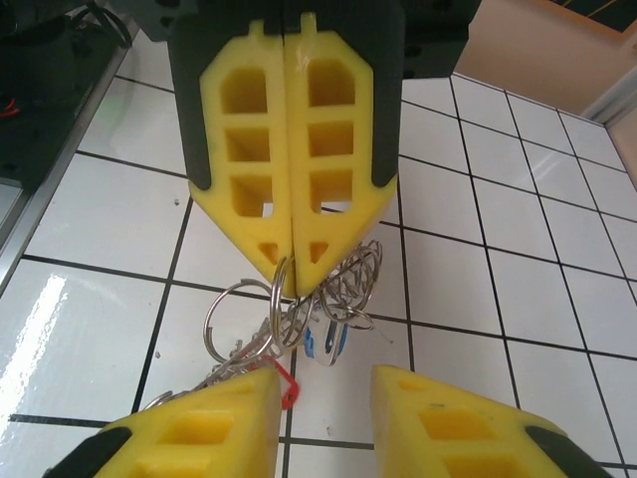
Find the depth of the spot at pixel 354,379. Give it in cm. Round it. 30 centimeters
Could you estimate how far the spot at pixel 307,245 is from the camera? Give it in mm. 97 millimeters
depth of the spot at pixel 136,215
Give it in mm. 310 millimeters
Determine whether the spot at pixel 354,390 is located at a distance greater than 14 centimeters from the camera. yes
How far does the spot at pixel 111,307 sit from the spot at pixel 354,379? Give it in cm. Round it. 18 centimeters
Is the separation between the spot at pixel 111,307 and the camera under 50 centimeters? yes
